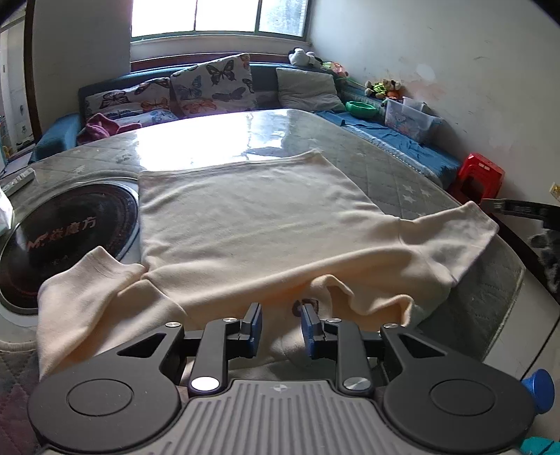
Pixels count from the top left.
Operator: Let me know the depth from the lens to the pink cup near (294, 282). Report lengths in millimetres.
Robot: no pink cup in this image
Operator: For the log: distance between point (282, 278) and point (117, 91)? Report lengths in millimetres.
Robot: 1803 mm
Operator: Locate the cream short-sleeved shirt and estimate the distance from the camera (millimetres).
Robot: (244, 217), 280 mm
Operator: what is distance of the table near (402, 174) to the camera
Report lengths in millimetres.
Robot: 442 mm
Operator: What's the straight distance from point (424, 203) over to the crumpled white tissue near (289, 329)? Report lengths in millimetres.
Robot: crumpled white tissue not found
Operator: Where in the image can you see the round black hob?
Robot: (70, 238)
